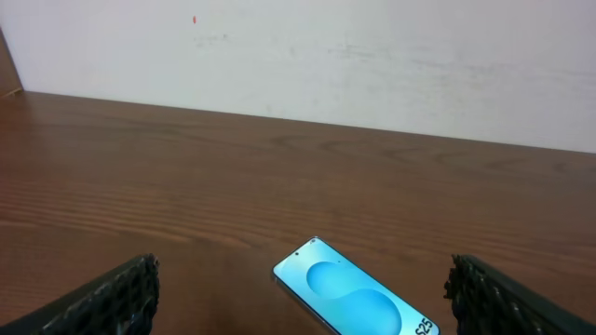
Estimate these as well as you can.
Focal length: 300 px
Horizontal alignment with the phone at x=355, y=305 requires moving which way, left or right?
right
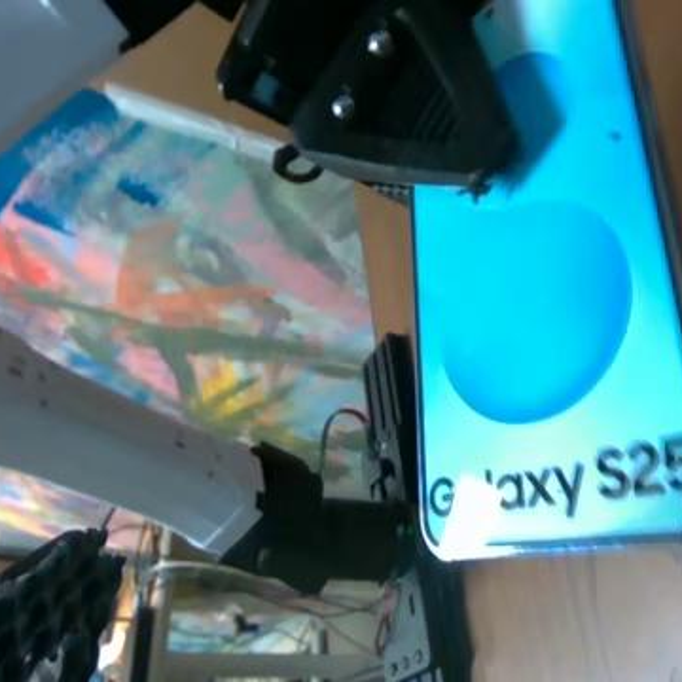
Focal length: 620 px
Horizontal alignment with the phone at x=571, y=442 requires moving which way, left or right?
right
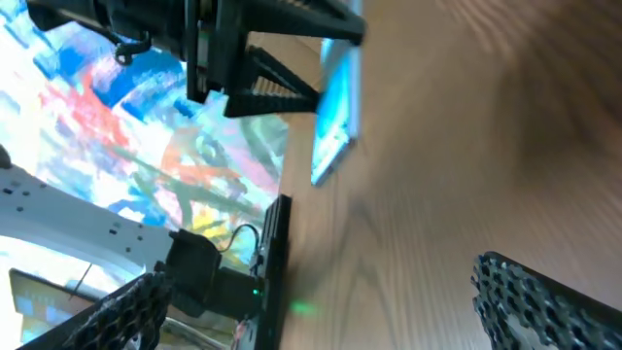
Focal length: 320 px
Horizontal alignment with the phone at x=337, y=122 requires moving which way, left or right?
right
